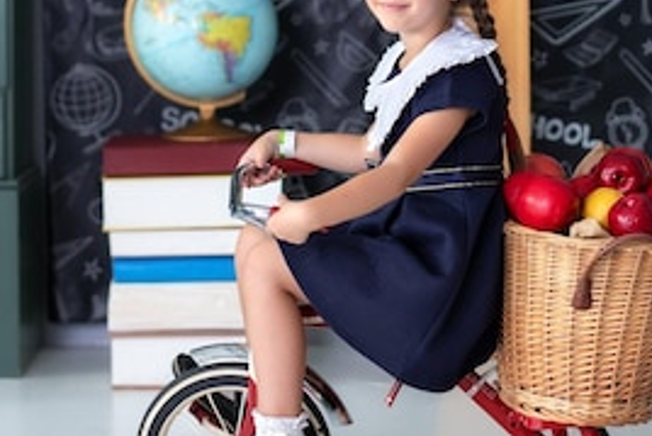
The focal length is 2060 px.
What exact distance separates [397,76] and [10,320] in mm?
1906

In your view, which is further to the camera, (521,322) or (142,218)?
(142,218)

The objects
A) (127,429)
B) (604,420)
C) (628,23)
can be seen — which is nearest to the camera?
(604,420)

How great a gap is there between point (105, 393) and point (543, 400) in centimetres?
188

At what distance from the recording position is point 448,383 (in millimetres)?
3476

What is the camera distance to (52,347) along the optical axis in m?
5.65

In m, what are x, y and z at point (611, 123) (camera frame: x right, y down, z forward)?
(0.77, -0.26, 5.55)

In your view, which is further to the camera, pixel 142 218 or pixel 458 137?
pixel 142 218

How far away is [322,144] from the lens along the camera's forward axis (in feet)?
12.0

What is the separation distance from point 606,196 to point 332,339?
235 centimetres

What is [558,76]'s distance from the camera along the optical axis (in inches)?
218

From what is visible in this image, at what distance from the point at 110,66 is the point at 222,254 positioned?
751 millimetres

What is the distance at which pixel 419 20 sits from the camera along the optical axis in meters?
3.57

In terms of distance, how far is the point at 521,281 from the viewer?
3.40 m

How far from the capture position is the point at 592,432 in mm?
3517

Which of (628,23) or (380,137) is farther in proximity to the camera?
(628,23)

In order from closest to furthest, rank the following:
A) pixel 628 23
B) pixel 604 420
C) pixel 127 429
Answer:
pixel 604 420 → pixel 127 429 → pixel 628 23

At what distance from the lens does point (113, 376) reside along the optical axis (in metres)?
5.09

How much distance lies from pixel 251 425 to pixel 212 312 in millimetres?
1568

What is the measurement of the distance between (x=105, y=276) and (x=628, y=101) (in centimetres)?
149

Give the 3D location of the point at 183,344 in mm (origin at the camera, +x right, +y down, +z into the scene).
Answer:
(-350, 311, 5105)

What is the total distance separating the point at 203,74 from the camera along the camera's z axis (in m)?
5.10

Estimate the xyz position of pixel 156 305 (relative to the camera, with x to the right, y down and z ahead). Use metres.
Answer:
(-0.41, 0.21, 5.08)
